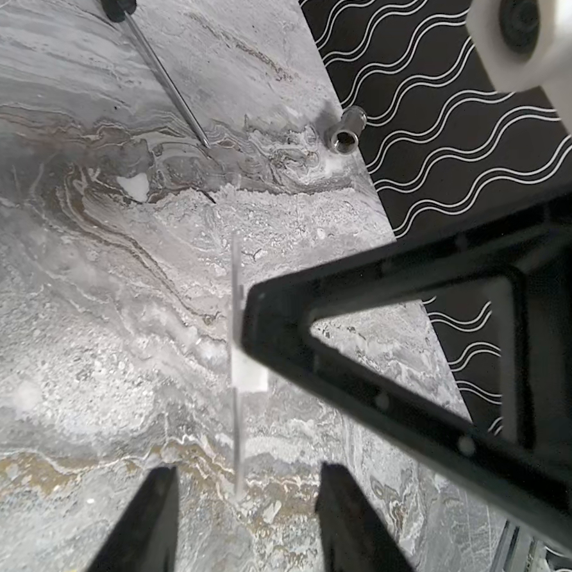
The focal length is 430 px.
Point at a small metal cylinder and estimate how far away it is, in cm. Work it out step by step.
Position in the image: (345, 131)
Opposite edges: (332, 149), (364, 112)
Size in the image = √((364 − 332)² + (149 − 112)²) = 49 px
True size ≈ 4.7 cm
Depth = focal length × true size ÷ size in the image = 430 × 4.7 ÷ 49 = 41.2 cm
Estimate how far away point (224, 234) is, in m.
0.30
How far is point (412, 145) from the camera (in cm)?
49.3
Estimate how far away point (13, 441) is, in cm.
18.4
